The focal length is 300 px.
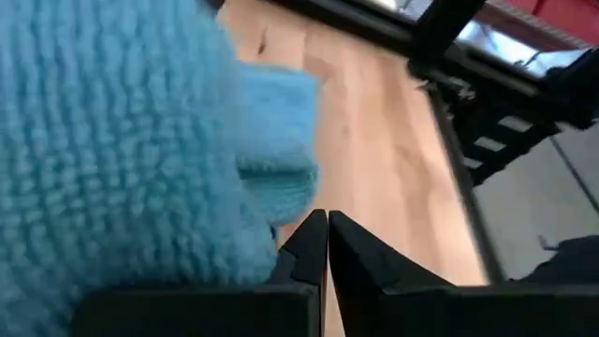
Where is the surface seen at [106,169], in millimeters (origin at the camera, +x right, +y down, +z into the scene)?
(-34, 0, 52)

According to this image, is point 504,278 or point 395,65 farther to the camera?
point 395,65

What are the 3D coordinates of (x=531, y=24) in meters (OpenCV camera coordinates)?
(1.436, -0.921, 1.881)

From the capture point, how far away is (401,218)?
20.4 cm

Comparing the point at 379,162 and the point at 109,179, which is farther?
the point at 379,162

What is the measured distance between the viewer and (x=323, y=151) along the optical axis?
217mm

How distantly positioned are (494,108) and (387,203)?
0.299 meters

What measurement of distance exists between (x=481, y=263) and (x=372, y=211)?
85 millimetres

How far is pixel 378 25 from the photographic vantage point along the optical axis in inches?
13.68

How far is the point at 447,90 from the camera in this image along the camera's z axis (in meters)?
0.352

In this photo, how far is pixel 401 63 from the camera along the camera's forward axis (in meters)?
0.352

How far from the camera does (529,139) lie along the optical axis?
1.414ft

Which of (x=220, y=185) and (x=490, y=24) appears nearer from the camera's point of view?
(x=220, y=185)

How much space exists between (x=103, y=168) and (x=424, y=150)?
0.828 ft

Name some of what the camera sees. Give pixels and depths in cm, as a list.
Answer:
- microfiber cloth (103, 140): 5.1 cm

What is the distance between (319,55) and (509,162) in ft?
1.196

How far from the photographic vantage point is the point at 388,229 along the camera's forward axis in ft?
0.639

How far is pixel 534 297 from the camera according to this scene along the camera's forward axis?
0.113 feet
